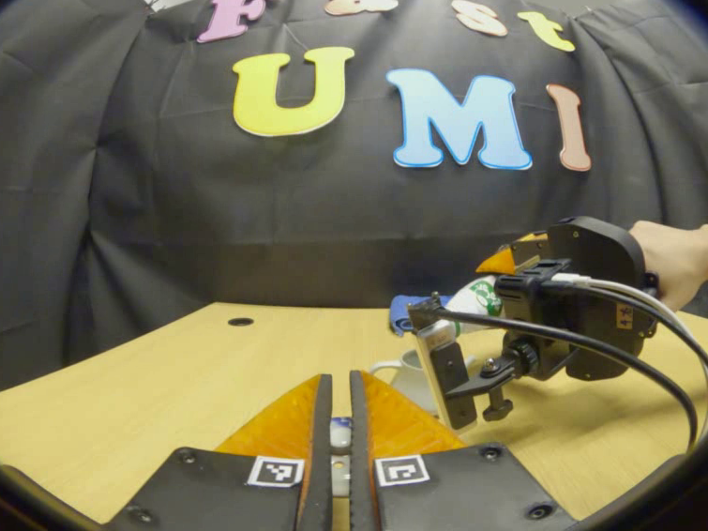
1. Could you tell me how far apart the surface at (297, 341) and the surface at (444, 181) really are? [cm]
They're about 53.1 centimeters apart.
2. Could you tell me how far apart the surface at (118, 404) and the surface at (164, 369) really are? [cm]
They're about 12.4 centimeters apart.
3. Could you tell me how far apart the surface at (230, 147) and the surface at (487, 55) really are? [cm]
They're about 82.7 centimeters apart.
4. Tell me the distance from the camera to the surface at (249, 187). [cm]
Estimated at 68.1 centimeters.
5. depth of the surface at (164, 369)
[cm]
It's 37.0 centimeters away.
6. From where this photo was taken, how far away is the surface at (444, 181)? [cm]
The surface at (444, 181) sits about 68.2 centimeters away.
7. Let me know how far beyond the surface at (118, 404) the surface at (230, 147) sits along the viewing direction. [cm]
Estimated 41.4 centimeters.
